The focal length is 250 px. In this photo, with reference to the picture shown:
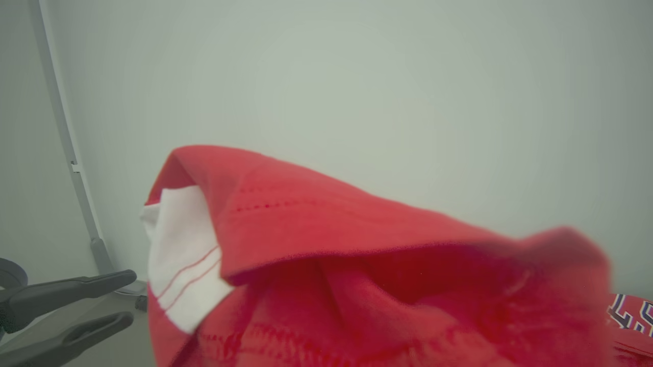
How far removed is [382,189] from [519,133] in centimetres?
31.7

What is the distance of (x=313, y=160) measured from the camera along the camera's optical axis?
2.116 ft

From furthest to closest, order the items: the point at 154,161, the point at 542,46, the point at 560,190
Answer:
the point at 154,161 > the point at 560,190 > the point at 542,46

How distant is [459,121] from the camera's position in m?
0.55

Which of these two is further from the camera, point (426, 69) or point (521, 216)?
point (521, 216)

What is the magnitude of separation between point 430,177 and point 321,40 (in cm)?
40.1

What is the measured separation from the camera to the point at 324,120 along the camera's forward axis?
0.60 m

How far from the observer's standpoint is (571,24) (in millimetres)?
439

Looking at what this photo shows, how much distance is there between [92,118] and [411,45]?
90.5 cm

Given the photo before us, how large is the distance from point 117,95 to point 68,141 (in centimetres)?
24.1

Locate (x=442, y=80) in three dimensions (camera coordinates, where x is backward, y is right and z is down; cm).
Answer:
(-52.4, 24.6, -26.1)

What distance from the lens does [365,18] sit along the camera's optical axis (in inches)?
20.13

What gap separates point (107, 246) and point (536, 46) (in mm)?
1373

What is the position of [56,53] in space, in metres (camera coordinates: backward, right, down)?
(-0.665, -0.773, -0.431)

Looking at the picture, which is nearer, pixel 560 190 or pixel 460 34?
pixel 460 34

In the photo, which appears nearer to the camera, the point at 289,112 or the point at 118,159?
the point at 289,112

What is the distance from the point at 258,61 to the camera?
1.917 ft

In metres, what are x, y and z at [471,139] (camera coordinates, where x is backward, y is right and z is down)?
(-0.555, 0.325, -0.143)

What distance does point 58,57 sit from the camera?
2.194 feet

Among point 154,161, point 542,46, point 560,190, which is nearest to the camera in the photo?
point 542,46

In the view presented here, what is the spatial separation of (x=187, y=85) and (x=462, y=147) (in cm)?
69.3

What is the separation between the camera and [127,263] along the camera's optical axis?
2.986ft

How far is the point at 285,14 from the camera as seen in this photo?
0.54m
